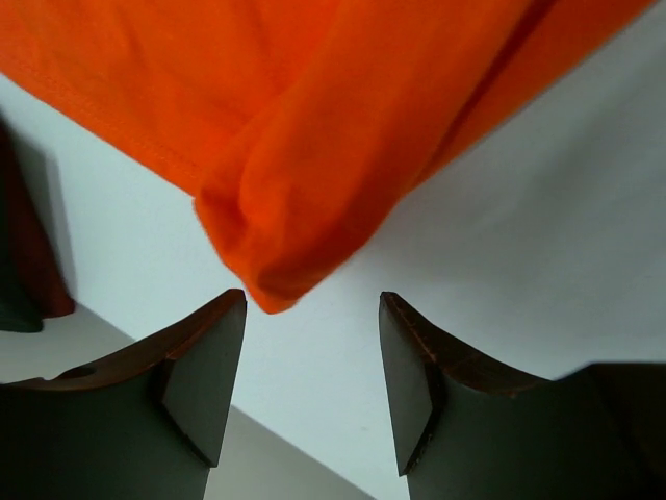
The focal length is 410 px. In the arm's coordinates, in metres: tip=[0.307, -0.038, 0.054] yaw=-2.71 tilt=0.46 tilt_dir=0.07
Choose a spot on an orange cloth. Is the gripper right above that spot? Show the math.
Orange cloth: pixel (312, 135)
Where the gripper would land: (323, 279)
Gap right in the picture ≈ -0.009 m
Gap up in the picture ≈ 0.052 m
Picture right, in the arm's axes = (cos(yaw), sin(yaw)) = (cos(-2.71), sin(-2.71)) = (-0.908, -0.418)
Picture up, in the arm's axes = (-sin(yaw), cos(yaw)) = (0.418, -0.908)
Move = gap right * picture right + gap up * picture up = -0.009 * (-0.908, -0.418) + 0.052 * (0.418, -0.908) = (0.030, -0.043) m
Target = tip + move = (0.307, -0.038) + (0.030, -0.043) = (0.337, -0.081) m
Length of the move = sqrt(0.030^2 + (-0.043)^2) = 0.052 m
Lined up (within 0.02 m)? 0.052 >= 0.02, so no
